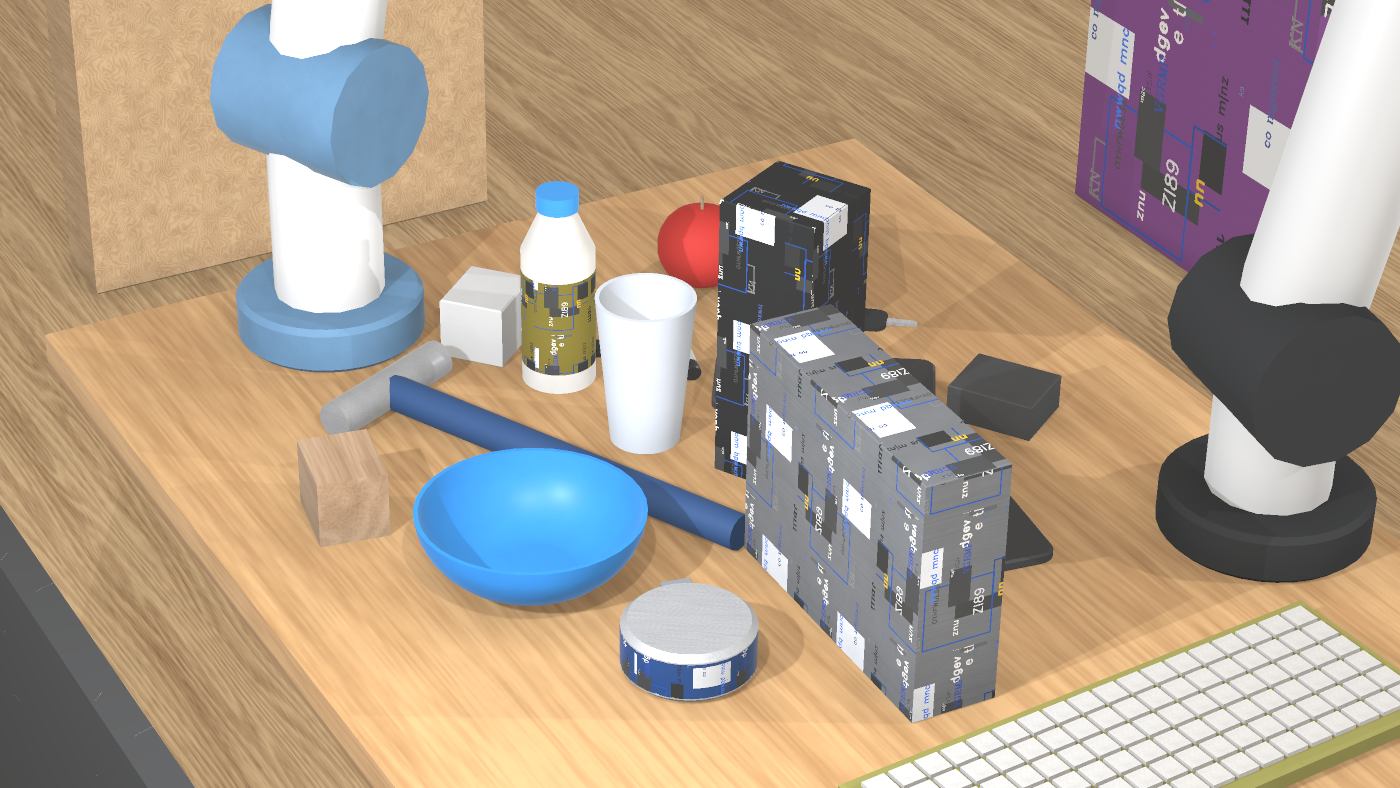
**Question:** From where this photo was taken, how far away is the surface at (465,750) (cm)? Return JSON.
**Answer:** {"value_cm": 187}

**Question:** What's the depth to the box at pixel (1004,396) (cm)? Return JSON.
**Answer:** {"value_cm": 218}

**Question:** Say the depth of the key at pixel (882,320). (in cm) Return JSON.
**Answer:** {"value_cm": 232}

